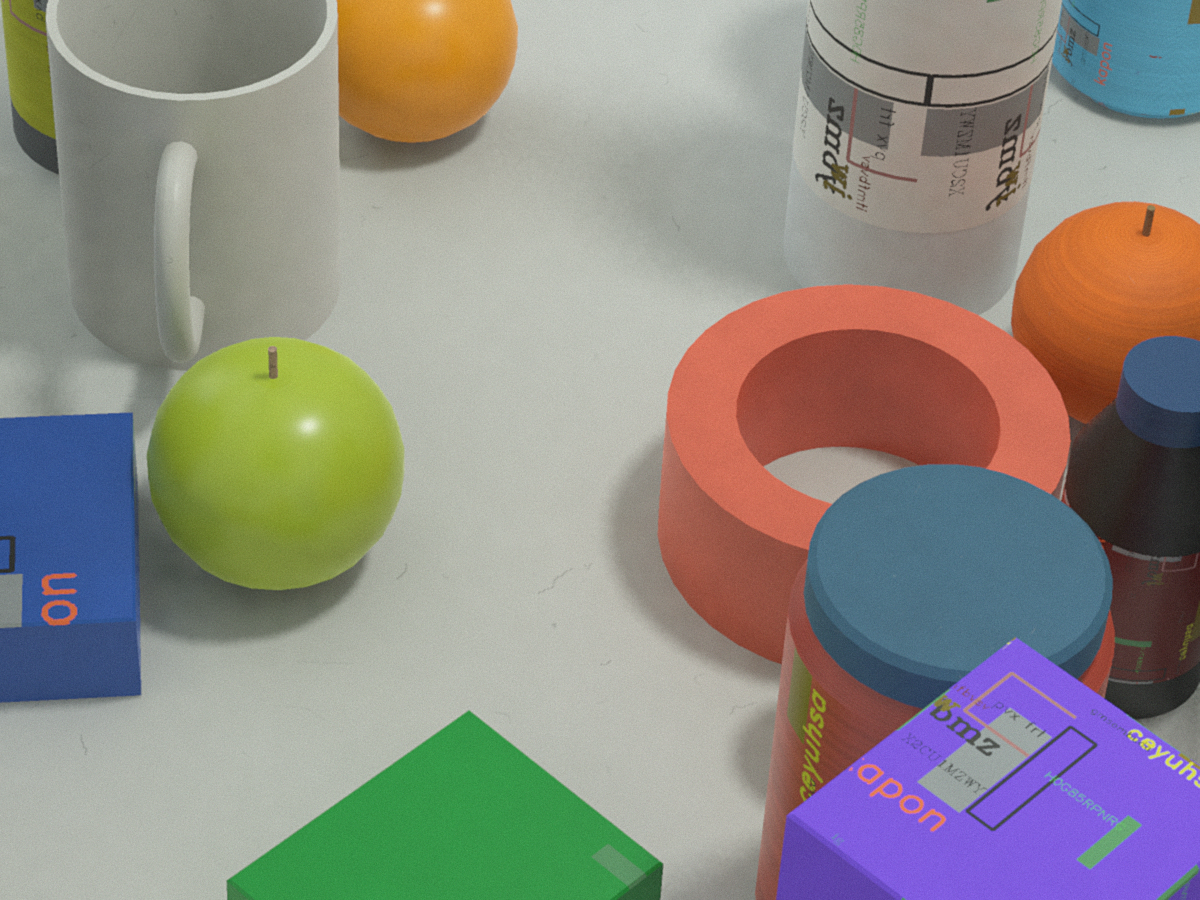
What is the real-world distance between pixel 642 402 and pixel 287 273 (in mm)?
116

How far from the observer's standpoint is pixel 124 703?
3.085ft

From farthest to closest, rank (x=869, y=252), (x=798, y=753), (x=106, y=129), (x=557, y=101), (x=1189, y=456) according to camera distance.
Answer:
1. (x=557, y=101)
2. (x=869, y=252)
3. (x=106, y=129)
4. (x=1189, y=456)
5. (x=798, y=753)

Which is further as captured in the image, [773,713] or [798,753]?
[773,713]

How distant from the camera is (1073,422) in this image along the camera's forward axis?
1.041m

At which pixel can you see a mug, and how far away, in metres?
(197, 174), 0.987 metres

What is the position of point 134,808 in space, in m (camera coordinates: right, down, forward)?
(-0.126, 0.097, 0.913)

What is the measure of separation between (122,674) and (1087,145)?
397 millimetres

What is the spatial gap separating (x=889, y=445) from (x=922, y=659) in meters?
0.247

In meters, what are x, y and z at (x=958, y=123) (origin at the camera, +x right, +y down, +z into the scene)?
(0.107, -0.098, 1.012)

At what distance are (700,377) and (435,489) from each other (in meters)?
0.090

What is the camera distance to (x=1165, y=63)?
1.130 m

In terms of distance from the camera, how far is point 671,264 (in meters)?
1.087

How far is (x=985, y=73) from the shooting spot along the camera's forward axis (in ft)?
3.285

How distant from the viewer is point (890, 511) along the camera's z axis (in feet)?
2.682

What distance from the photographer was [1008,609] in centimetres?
79.5

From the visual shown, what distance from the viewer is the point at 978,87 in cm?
100.4

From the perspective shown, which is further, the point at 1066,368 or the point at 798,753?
the point at 1066,368
